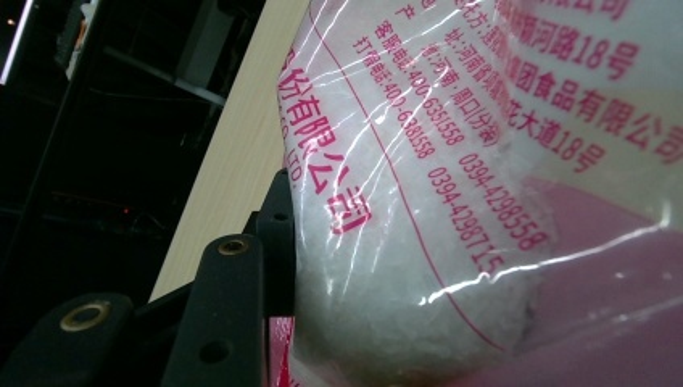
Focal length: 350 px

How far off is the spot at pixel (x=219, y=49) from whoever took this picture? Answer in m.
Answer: Estimated at 1.46m.
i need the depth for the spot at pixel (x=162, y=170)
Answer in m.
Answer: The camera is 1.56m from the spot at pixel (x=162, y=170).
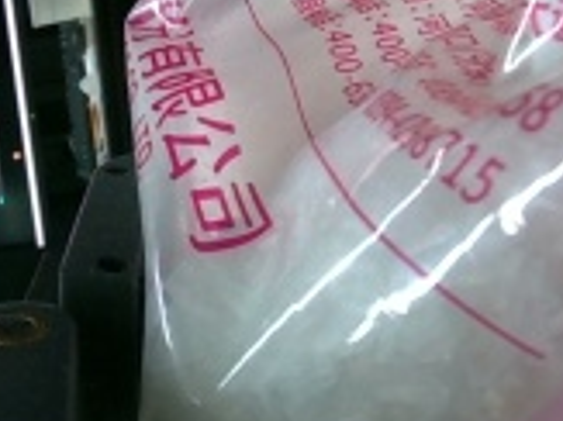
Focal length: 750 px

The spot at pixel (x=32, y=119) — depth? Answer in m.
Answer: 1.69m.
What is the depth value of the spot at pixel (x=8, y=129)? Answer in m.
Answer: Close to 1.67m.
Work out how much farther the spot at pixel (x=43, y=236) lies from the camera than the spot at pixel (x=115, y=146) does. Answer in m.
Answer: Just about 0.52m.
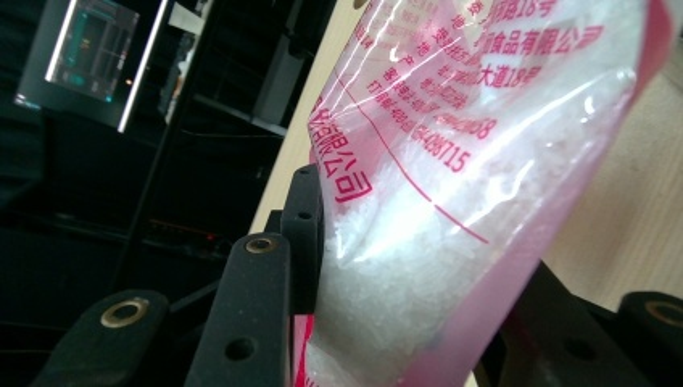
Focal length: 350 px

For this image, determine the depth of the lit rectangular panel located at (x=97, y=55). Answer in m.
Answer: About 1.42m from the camera.
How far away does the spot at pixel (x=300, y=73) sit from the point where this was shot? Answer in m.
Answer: 1.58m from the camera.
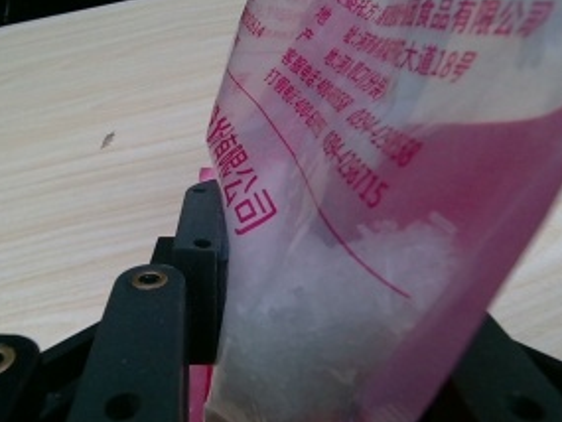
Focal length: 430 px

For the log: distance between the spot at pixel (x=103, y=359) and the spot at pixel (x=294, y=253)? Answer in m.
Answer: I get 0.03m.
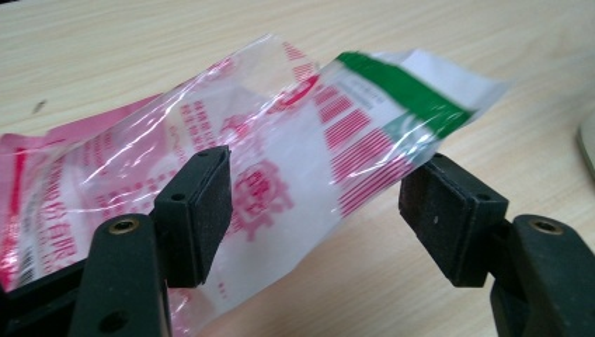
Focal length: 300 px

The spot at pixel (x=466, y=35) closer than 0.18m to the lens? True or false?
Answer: false
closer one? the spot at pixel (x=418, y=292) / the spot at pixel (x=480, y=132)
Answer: The spot at pixel (x=418, y=292) is in front.
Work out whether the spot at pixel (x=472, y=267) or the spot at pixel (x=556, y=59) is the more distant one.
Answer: My answer is the spot at pixel (x=556, y=59).
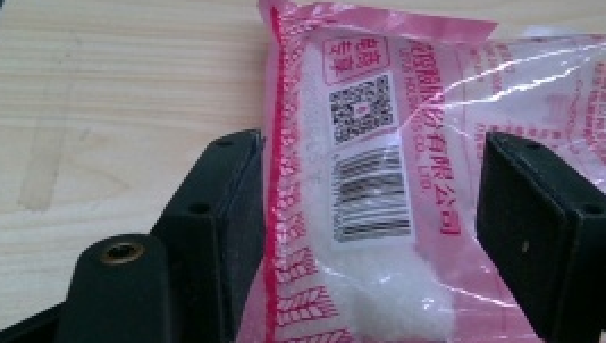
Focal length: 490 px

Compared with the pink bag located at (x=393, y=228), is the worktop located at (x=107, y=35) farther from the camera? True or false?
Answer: true
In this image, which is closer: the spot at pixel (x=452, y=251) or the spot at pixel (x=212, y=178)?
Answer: The spot at pixel (x=212, y=178) is nearer the lens.
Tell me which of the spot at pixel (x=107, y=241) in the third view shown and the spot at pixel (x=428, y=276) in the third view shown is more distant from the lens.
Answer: The spot at pixel (x=107, y=241) in the third view shown is farther.
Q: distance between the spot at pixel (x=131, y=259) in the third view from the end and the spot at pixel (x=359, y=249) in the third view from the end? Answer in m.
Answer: It's about 0.15m.
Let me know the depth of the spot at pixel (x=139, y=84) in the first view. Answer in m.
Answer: About 1.40m from the camera.
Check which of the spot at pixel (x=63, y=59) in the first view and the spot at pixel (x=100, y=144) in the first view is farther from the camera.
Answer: The spot at pixel (x=100, y=144) in the first view is the farther one.
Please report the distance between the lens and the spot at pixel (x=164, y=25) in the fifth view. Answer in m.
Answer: Around 0.30m.
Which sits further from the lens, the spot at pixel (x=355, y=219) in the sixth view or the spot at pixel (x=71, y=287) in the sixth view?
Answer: The spot at pixel (x=355, y=219) in the sixth view is deeper.
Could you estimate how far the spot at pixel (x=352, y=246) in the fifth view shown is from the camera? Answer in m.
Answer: Around 0.15m.
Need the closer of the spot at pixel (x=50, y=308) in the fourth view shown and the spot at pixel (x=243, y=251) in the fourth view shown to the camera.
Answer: The spot at pixel (x=243, y=251) in the fourth view shown, I think.
